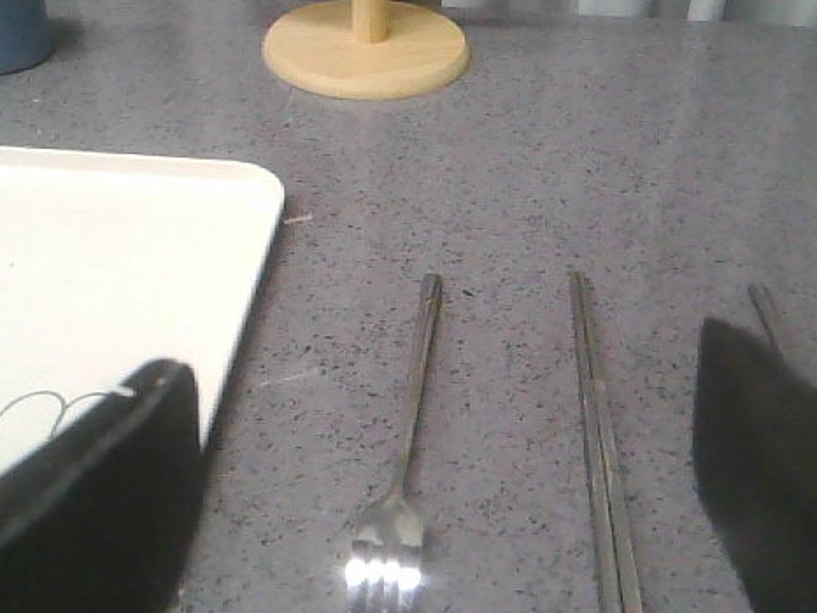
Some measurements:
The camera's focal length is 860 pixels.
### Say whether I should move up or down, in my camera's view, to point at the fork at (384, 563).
down

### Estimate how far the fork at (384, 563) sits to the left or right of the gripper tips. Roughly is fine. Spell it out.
left by two centimetres

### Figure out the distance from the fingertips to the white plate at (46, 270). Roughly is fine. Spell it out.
thirty-five centimetres

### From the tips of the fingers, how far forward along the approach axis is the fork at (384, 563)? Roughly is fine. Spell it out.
fourteen centimetres

